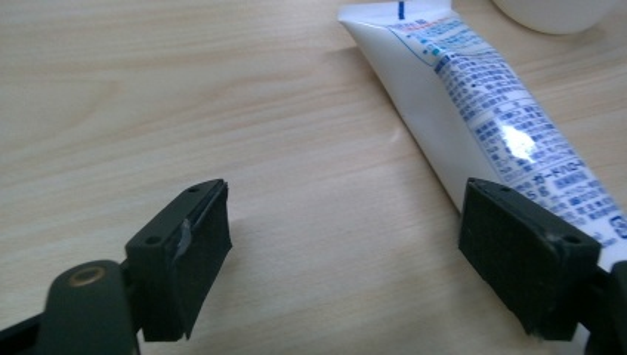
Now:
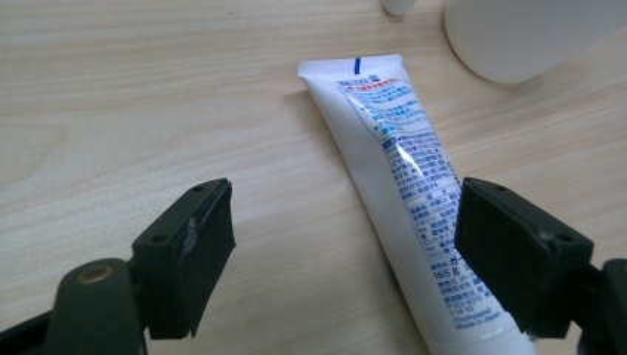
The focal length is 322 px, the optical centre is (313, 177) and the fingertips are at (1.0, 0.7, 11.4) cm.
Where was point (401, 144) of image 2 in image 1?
[456, 61]
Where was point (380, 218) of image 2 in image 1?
[439, 153]
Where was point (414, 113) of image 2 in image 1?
[470, 38]
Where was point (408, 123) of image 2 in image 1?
[464, 47]
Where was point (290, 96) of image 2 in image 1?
[334, 53]
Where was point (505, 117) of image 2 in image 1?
[567, 68]
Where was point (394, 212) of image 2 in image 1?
[456, 141]
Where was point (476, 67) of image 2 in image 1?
[524, 19]
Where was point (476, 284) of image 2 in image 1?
[575, 205]
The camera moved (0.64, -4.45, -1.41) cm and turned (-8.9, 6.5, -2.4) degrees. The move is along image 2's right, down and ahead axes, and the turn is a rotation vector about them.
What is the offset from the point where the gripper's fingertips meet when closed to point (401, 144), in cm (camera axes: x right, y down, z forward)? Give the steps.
In image 1: (456, 61)
Lens distortion: small
With the camera's turn undone = (456, 61) rotated by (8.9, -6.5, 2.4) degrees = (428, 13)
Parallax in y = 13 − 144 = -131 px
Pixels from centre = 13 − 177 = -164 px
Depth = (focal length × move down − pixels from centre × move ahead) / parallax = (322 × (-4.45) − (-164) × (-1.41)) / (-131) = (-1432.9 − 231.24) / (-131) = -1664.14 / (-131) = 12.7 cm
Right of the camera = (x − centre x) × depth / focal length = (401 − 313) × 12.7 / 322 = 3.5 cm
Down from the camera = (y − centre y) × depth / focal length = (144 − 177) × 12.7 / 322 = -1.3 cm
Offset = (right, down, depth) − fingertips = (3.5, -1.3, 12.7) − (1.0, 0.7, 11.4) = (2.5, -2.0, 1.3) cm
Between the fingers? no
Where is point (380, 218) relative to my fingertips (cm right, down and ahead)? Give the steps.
In image 1: (439, 153)
Lens distortion: small
With the camera's turn undone = (439, 153) rotated by (8.9, -6.5, 2.4) degrees = (403, 108)
Parallax in y = 108 − 218 = -110 px
Pixels from centre = 108 − 177 = -69 px
Depth = (focal length × move down − pixels from centre × move ahead) / parallax = (322 × (-4.45) − (-69) × (-1.41)) / (-110) = (-1432.9 − 97.29) / (-110) = -1530.19 / (-110) = 13.9 cm
Right of the camera = (x − centre x) × depth / focal length = (380 − 313) × 13.9 / 322 = 2.9 cm
Down from the camera = (y − centre y) × depth / focal length = (218 − 177) × 13.9 / 322 = 1.8 cm
Offset = (right, down, depth) − fingertips = (2.9, 1.8, 13.9) − (1.0, 0.7, 11.4) = (1.9, 1.1, 2.5) cm
Between the fingers? no
